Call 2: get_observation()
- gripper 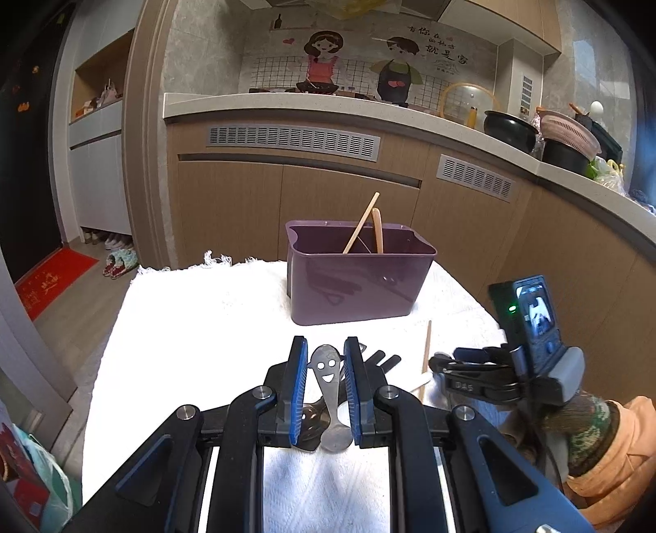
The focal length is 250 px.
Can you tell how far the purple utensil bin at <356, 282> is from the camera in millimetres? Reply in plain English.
The camera sees the purple utensil bin at <356, 282> at a depth of 295 millimetres.

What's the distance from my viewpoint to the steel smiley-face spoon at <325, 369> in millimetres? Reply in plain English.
In this image, the depth of the steel smiley-face spoon at <325, 369> is roughly 120 millimetres.

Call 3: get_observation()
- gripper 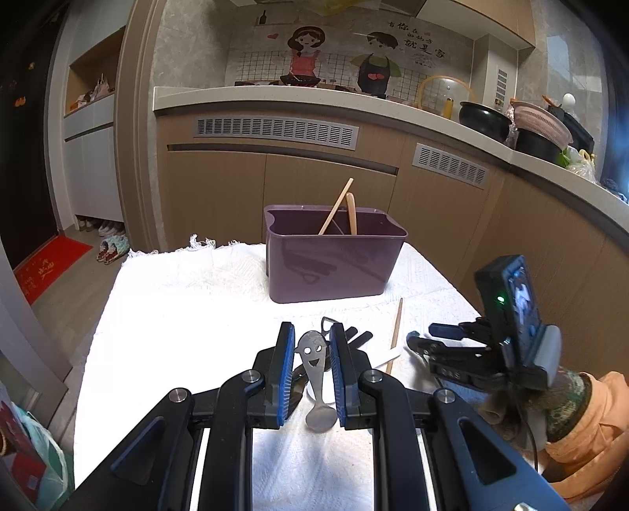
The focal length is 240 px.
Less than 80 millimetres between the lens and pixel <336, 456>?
no

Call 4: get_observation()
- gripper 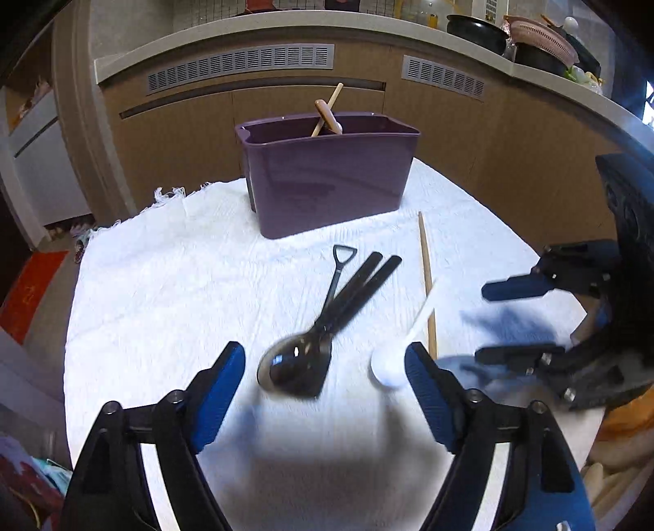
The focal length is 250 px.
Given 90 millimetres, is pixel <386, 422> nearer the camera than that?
no

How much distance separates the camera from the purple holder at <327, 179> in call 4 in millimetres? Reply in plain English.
From the lens, the purple holder at <327, 179> in call 4 is about 227 millimetres away.

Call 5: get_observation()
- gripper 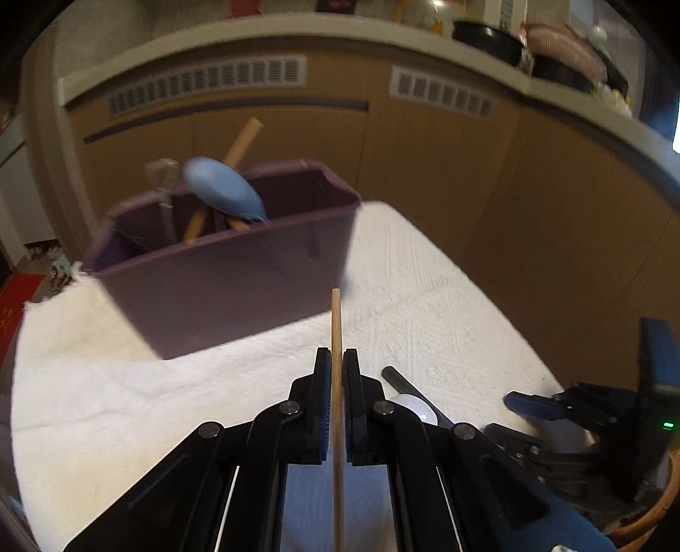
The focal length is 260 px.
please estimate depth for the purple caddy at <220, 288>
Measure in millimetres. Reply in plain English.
The purple caddy at <220, 288> has a depth from the camera of 161 millimetres.

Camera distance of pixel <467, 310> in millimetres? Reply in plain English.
From the viewpoint of this photo, pixel <467, 310> is 256 millimetres away.

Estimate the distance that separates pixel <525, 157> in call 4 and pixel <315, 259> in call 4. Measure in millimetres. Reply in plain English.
A straight line from pixel <525, 157> in call 4 to pixel <315, 259> in call 4 would be 765 millimetres long.

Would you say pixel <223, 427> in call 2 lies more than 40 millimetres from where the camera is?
yes

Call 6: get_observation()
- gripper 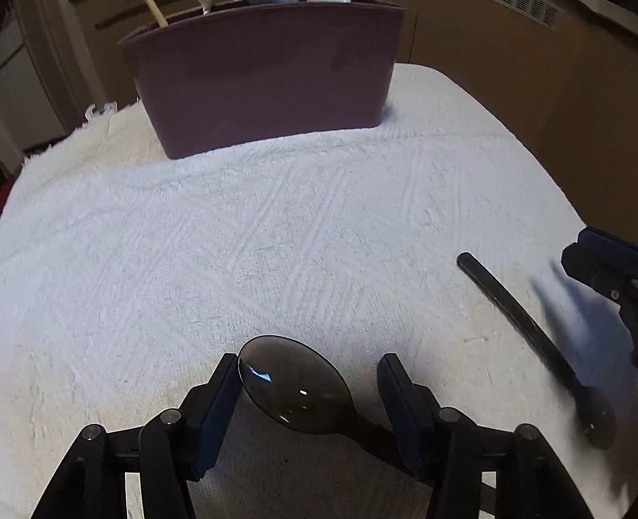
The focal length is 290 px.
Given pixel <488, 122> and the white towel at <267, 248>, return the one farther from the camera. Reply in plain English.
Between pixel <488, 122> and the white towel at <267, 248>, the object deeper in the scene is pixel <488, 122>.

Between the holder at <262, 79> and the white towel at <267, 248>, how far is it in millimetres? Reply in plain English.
As the crow flies, the white towel at <267, 248> to the holder at <262, 79> is 113 millimetres.

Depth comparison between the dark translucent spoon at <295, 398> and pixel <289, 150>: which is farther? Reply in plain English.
In terms of distance to the camera, between the dark translucent spoon at <295, 398> and pixel <289, 150> the larger belongs to pixel <289, 150>.

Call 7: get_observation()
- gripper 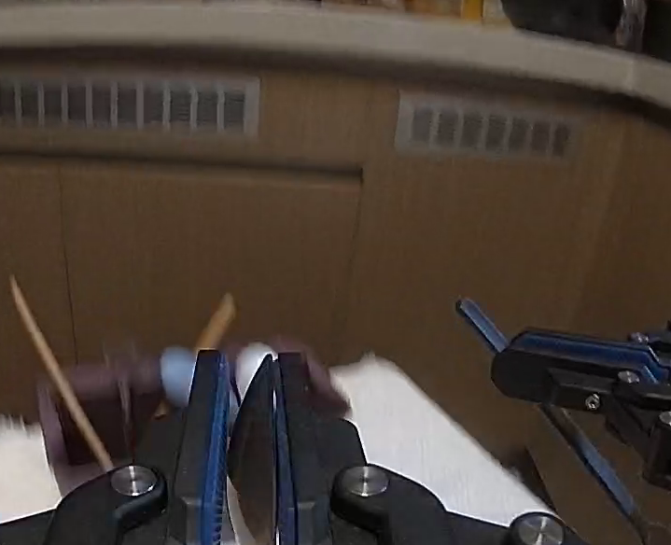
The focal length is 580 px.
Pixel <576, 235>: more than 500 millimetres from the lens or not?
yes

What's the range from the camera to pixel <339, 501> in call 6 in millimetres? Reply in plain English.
The distance between the lens and pixel <339, 501> in call 6 is 88 millimetres.

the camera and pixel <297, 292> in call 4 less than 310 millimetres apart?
yes

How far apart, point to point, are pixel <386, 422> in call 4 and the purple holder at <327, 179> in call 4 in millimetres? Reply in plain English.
The Euclidean distance from pixel <386, 422> in call 4 to the purple holder at <327, 179> in call 4 measures 210 millimetres.

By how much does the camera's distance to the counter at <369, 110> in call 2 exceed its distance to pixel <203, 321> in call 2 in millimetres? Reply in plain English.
The additional distance from the camera to the counter at <369, 110> in call 2, beyond pixel <203, 321> in call 2, is 303 millimetres.

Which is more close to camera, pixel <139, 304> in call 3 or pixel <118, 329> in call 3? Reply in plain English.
Measured from the camera, the closer of pixel <139, 304> in call 3 and pixel <118, 329> in call 3 is pixel <118, 329> in call 3.

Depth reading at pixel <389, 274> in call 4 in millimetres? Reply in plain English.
The camera sees pixel <389, 274> in call 4 at a depth of 232 millimetres.

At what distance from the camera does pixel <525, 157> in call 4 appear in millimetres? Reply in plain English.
The depth of pixel <525, 157> in call 4 is 518 millimetres.

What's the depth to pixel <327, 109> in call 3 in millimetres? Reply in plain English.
Pixel <327, 109> in call 3 sits 637 millimetres from the camera.

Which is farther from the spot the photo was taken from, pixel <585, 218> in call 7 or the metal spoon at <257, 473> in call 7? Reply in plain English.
Between pixel <585, 218> in call 7 and the metal spoon at <257, 473> in call 7, the greater distance from the camera belongs to pixel <585, 218> in call 7.

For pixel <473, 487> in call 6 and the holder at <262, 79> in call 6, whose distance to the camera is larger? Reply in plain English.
In terms of distance to the camera, between pixel <473, 487> in call 6 and the holder at <262, 79> in call 6 the larger belongs to the holder at <262, 79> in call 6.

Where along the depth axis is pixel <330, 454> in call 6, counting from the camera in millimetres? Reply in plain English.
The estimated depth of pixel <330, 454> in call 6 from the camera is 100 millimetres.

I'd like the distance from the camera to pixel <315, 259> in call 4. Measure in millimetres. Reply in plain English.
Looking through the camera, pixel <315, 259> in call 4 is about 239 millimetres away.

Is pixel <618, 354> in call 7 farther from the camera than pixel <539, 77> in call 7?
no

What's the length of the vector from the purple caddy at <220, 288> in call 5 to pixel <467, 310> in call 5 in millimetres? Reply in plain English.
Measured point to point, the purple caddy at <220, 288> in call 5 and pixel <467, 310> in call 5 are 237 millimetres apart.

